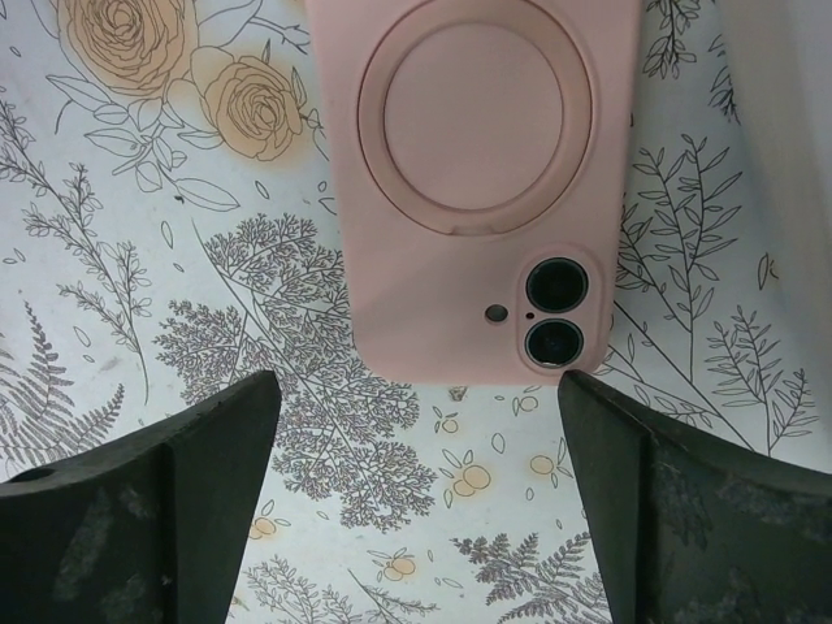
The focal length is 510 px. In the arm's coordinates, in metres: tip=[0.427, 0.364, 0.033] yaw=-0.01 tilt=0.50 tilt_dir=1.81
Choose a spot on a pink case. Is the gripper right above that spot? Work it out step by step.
Pink case: at (477, 113)
Where the gripper would land: (418, 371)
Offset right in the image ≈ 0.015 m
Offset up in the image ≈ 0.073 m
Image right, in the arm's axes = (cos(yaw), sin(yaw)) = (cos(-0.01), sin(-0.01)) = (1.000, -0.010)
Image up, in the arm's axes = (-sin(yaw), cos(yaw)) = (0.010, 1.000)
Move = offset right × image right + offset up × image up = 0.015 × (1.000, -0.010) + 0.073 × (0.010, 1.000) = (0.016, 0.073) m
New position = tip + move = (0.427, 0.364) + (0.016, 0.073) = (0.443, 0.437) m
Length of the move = √(0.016² + 0.073²) = 0.075 m
Lined up (within 0.02 m)? 0.075 ≥ 0.02, so no
